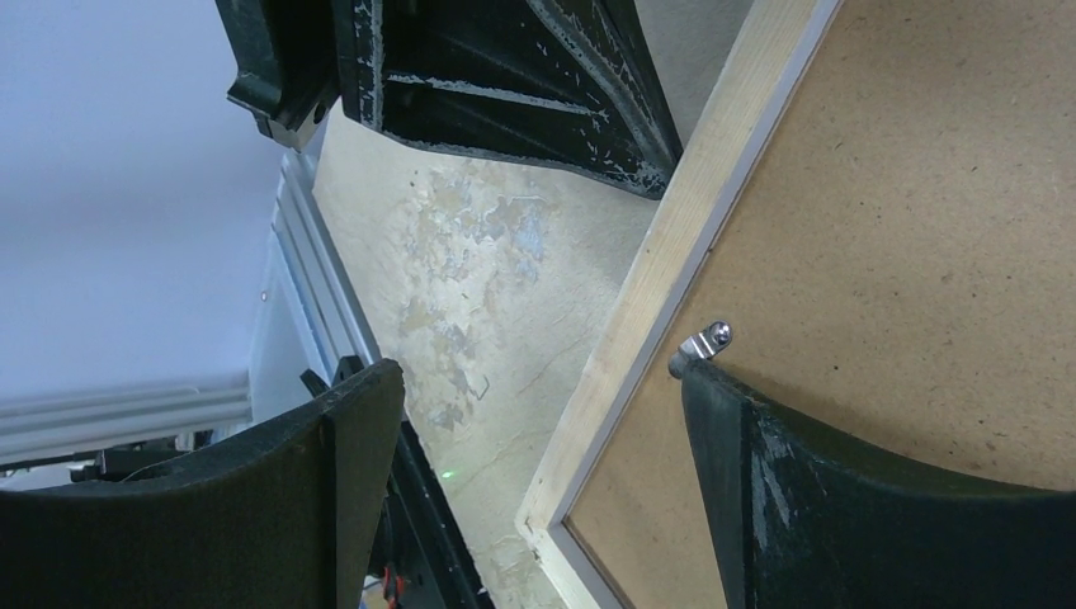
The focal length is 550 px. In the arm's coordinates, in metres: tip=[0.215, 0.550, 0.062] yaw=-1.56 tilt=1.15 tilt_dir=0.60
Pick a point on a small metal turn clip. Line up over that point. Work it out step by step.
Small metal turn clip: pixel (704, 343)
Going straight down, the gripper lands at: (609, 362)
Gap right in the picture ≈ 0.027 m
Gap up in the picture ≈ 0.007 m
Picture right, in the arm's axes = (cos(yaw), sin(yaw)) = (cos(-1.56), sin(-1.56)) = (0.011, -1.000)
Picture up, in the arm's axes = (-sin(yaw), cos(yaw)) = (1.000, 0.011)
Move = gap right × picture right + gap up × picture up = 0.027 × (0.011, -1.000) + 0.007 × (1.000, 0.011) = (0.007, -0.027) m
New position = tip + move = (0.215, 0.550) + (0.007, -0.027) = (0.222, 0.523) m
Distance to move = √(0.007² + (-0.027)²) = 0.028 m
Lined up before the move (within 0.02 m)? 0.028 ≥ 0.02, so no
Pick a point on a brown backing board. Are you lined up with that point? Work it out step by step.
Brown backing board: pixel (887, 278)
Going straight down, the gripper lands at: (609, 362)
Gap right in the picture ≈ 0.072 m
Gap up in the picture ≈ 0.024 m
Picture right, in the arm's axes = (cos(yaw), sin(yaw)) = (cos(-1.56), sin(-1.56)) = (0.011, -1.000)
Picture up, in the arm's axes = (-sin(yaw), cos(yaw)) = (1.000, 0.011)
Move = gap right × picture right + gap up × picture up = 0.072 × (0.011, -1.000) + 0.024 × (1.000, 0.011) = (0.025, -0.072) m
New position = tip + move = (0.215, 0.550) + (0.025, -0.072) = (0.240, 0.478) m
Distance to move = √(0.025² + (-0.072)²) = 0.076 m
Lined up (within 0.02 m)? 0.076 ≥ 0.02, so no
